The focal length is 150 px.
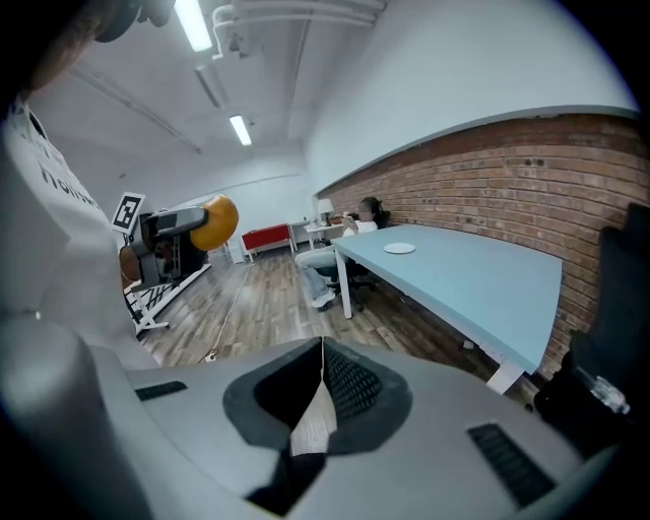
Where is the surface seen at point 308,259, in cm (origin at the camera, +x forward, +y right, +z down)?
(140.7, -14.3, -1.6)

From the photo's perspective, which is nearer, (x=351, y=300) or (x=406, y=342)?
(x=406, y=342)

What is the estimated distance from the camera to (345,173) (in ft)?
6.673

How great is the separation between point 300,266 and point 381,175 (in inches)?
52.97

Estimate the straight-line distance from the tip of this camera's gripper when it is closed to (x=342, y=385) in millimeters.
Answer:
41

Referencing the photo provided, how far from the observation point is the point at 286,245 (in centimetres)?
454.6

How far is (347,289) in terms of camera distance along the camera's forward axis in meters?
1.294

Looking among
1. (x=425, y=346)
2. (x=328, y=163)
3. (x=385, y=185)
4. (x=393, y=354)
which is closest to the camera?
(x=393, y=354)

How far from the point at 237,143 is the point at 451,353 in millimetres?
5738

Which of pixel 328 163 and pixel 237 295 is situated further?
pixel 328 163

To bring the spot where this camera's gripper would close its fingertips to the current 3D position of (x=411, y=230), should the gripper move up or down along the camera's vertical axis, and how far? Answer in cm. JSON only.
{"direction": "up", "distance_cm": 29.9}

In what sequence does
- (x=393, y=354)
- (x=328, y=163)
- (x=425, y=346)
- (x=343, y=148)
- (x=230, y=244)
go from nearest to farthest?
(x=393, y=354)
(x=425, y=346)
(x=343, y=148)
(x=328, y=163)
(x=230, y=244)

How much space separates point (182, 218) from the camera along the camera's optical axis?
168mm

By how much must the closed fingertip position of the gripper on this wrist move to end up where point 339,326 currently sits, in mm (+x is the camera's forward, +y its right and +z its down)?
(1215, 151, 537)

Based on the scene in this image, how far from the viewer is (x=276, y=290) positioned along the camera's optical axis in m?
2.131

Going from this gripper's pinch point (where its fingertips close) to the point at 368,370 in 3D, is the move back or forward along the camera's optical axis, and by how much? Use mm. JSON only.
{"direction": "back", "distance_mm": 41}

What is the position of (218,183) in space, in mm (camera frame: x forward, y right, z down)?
(3528, -2915, -2172)

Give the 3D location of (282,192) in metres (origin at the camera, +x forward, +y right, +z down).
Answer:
(4.041, -1.149, -1.938)

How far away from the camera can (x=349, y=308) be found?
1.356m

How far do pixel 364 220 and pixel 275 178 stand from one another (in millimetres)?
3518

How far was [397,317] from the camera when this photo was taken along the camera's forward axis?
1272 millimetres

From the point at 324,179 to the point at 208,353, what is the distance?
3321 mm

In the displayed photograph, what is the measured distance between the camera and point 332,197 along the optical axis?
3.199 meters

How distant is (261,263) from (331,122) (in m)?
3.157

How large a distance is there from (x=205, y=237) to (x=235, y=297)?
233.1cm

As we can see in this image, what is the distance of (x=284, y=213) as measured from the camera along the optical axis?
4203 millimetres

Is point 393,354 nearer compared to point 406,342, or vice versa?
point 393,354
